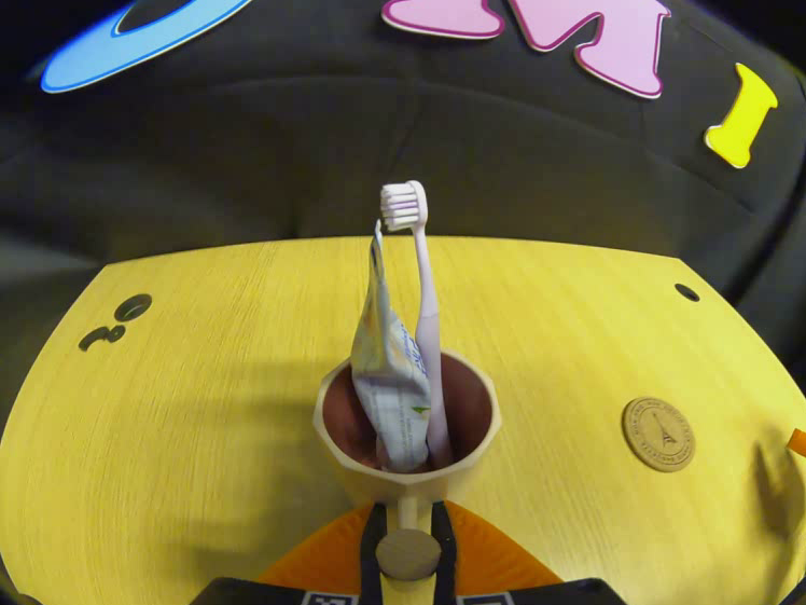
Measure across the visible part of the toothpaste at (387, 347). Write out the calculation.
Physical size: about 2.6 cm
Endpoints: (350, 359), (414, 340)
Apparent size = sqrt((414 - 350)^2 + (359 - 340)^2) = 67 px
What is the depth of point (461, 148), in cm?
32.2
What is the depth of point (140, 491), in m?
0.174
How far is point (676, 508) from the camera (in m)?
0.200
